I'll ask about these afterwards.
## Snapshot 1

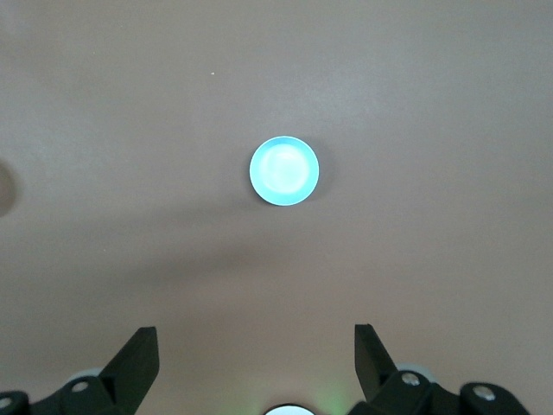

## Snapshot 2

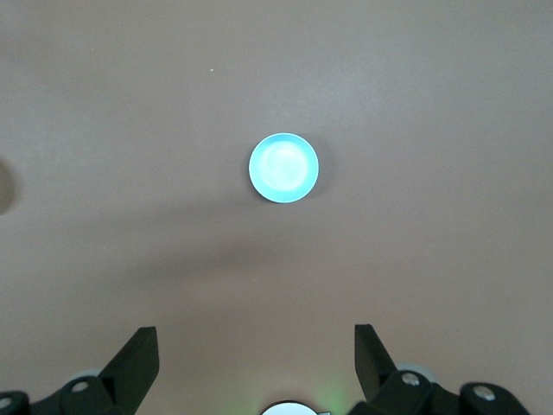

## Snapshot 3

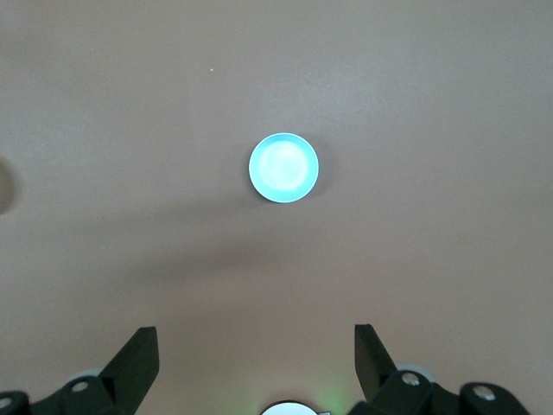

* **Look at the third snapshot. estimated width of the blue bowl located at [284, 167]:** 12.5 cm
